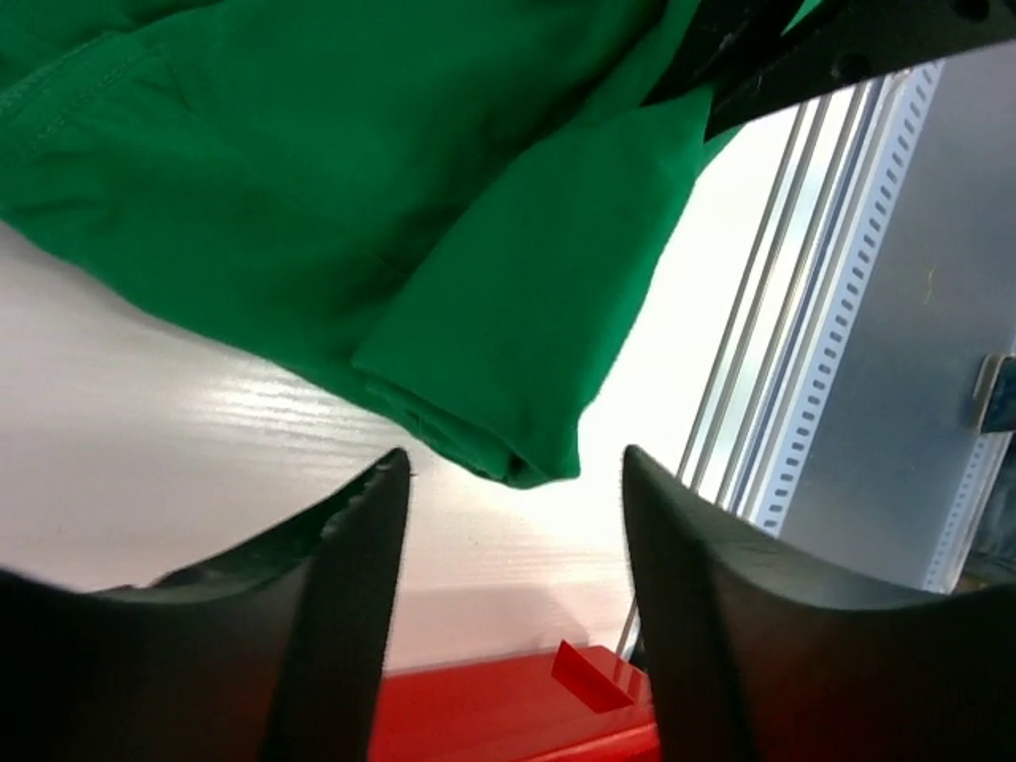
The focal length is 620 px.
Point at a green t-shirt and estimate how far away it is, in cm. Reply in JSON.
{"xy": [397, 207], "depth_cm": 20.7}
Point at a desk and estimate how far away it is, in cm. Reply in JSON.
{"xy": [159, 429], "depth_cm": 18.6}
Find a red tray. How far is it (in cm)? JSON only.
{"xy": [508, 715], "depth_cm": 24.9}
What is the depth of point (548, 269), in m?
0.169
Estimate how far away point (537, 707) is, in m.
0.259
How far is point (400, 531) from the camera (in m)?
0.135
